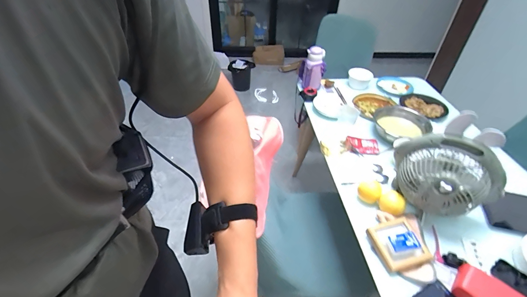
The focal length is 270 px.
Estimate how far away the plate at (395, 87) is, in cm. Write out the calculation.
Edge pixels: (377, 80), (413, 91)
Actual size ≈ 18.8 cm
Size in the image = sqrt((413 - 377)^2 + (91 - 80)^2) = 38 px
Distance = focal length * actual size / size in the image = 270 * 18.8 / 38 = 133.6 cm
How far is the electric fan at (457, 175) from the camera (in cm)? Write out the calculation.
Edge pixels: (395, 178), (506, 178)
Actual size ≈ 30.4 cm
Size in the image = 506 - 395 = 111 px
Distance = focal length * actual size / size in the image = 270 * 30.4 / 111 = 73.9 cm
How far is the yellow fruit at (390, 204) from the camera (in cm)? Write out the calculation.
Edge pixels: (378, 202), (405, 202)
Actual size ≈ 8.2 cm
Size in the image = 405 - 378 = 27 px
Distance = focal length * actual size / size in the image = 270 * 8.2 / 27 = 82.0 cm
